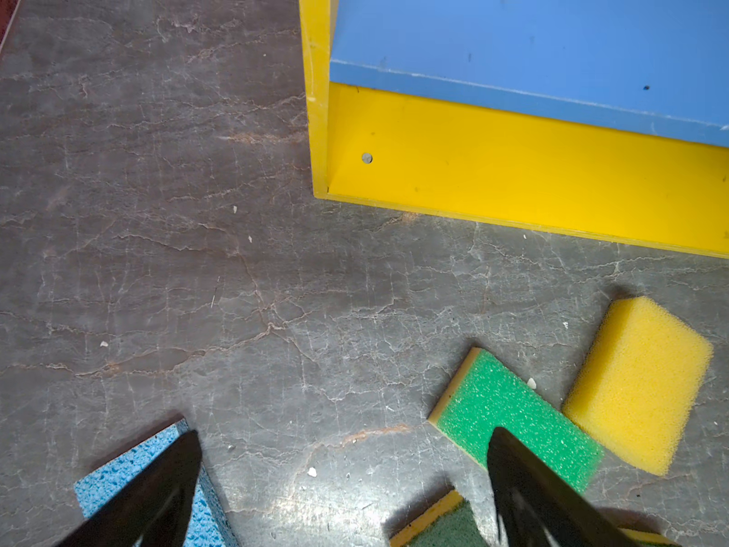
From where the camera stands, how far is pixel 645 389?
255 millimetres

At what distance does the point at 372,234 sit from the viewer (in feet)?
0.90

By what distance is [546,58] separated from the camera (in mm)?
150

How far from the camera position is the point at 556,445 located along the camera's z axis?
24.3 centimetres

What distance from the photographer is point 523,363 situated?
27.2 cm

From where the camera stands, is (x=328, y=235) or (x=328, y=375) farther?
(x=328, y=235)

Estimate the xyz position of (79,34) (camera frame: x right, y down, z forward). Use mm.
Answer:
(-271, -212, 272)

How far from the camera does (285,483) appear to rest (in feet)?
0.76

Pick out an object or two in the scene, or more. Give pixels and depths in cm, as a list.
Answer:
- bench (539, 59): 14.9 cm

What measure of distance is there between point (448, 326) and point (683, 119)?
17.6 centimetres

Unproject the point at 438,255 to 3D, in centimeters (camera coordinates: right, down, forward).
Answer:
(6.5, -1.5, 27.8)

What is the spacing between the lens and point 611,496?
26.2 cm

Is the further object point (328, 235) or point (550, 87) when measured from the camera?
point (328, 235)

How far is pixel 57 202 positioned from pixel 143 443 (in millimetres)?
202

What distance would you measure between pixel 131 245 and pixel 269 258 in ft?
0.38

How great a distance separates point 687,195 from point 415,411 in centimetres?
31.6

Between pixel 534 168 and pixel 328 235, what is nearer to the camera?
pixel 328 235

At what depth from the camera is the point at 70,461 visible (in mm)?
214
